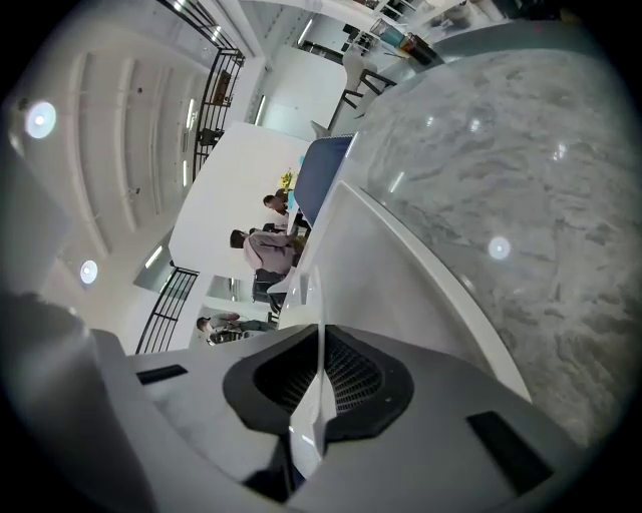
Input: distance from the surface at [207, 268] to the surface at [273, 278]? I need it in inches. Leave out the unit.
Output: 81.9
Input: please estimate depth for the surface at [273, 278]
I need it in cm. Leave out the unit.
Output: 332.1
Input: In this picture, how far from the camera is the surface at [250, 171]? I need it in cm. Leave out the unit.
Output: 239.9
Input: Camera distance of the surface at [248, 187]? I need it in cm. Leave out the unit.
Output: 255.4
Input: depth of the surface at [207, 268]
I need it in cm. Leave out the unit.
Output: 357.7
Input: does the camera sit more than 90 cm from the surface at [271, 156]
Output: Yes.
